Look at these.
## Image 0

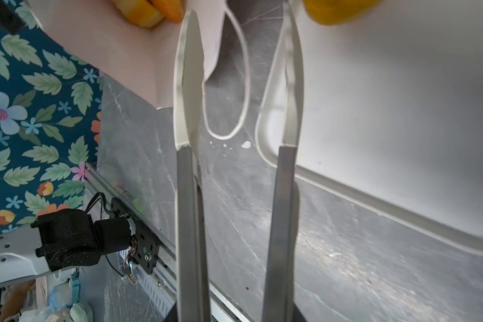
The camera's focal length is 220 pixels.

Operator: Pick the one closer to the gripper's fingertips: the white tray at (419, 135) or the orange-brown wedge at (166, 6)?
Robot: the white tray
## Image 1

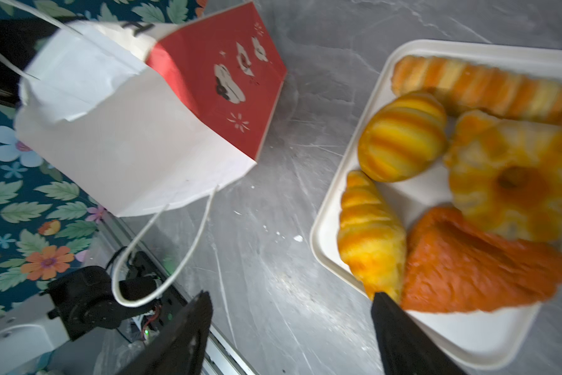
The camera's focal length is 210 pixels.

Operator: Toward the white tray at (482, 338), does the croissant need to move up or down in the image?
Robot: down
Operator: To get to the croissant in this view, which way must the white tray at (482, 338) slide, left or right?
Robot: left
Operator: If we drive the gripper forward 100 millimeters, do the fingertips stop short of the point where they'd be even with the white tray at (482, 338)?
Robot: no
